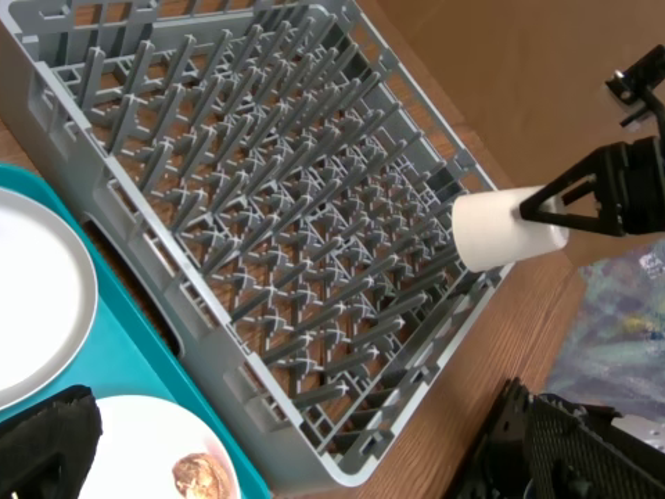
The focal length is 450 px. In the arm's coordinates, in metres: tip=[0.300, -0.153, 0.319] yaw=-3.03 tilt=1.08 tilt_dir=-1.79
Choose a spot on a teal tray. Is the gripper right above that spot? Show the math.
Teal tray: at (125, 365)
Going straight down, the gripper lands at: (83, 479)
Offset right in the picture: about 0.012 m
Offset up in the picture: about 0.089 m
Picture right, in the arm's axes = (cos(yaw), sin(yaw)) = (cos(-3.03), sin(-3.03)) = (-0.994, -0.111)
Picture up, in the arm's axes = (-sin(yaw), cos(yaw)) = (0.111, -0.994)
Move = offset right * picture right + offset up * picture up = 0.012 * (-0.994, -0.111) + 0.089 * (0.111, -0.994) = (-0.002, -0.090) m
New position = tip + move = (0.300, -0.153) + (-0.002, -0.090) = (0.298, -0.243) m
Distance to move = sqrt((-0.002)^2 + (-0.090)^2) = 0.090 m
Lined up (within 0.02 m)? 0.090 >= 0.02, so no
